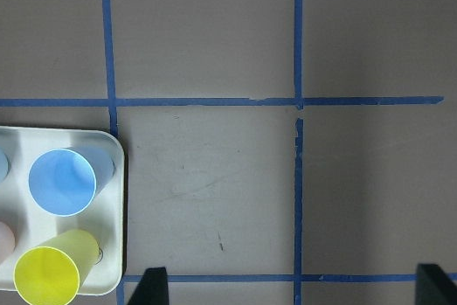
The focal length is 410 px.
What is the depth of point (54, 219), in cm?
53.7
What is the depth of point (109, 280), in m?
0.546
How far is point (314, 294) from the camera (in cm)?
55.1
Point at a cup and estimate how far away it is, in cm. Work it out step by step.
Pixel: (51, 271)
Edges: (44, 242), (73, 299)
Span in the image = √((73 − 44)² + (299 − 242)²) = 64 px
Actual span ≈ 7.3 cm
Depth = focal length × actual span / span in the image = 410 × 7.3 / 64 = 46.8 cm
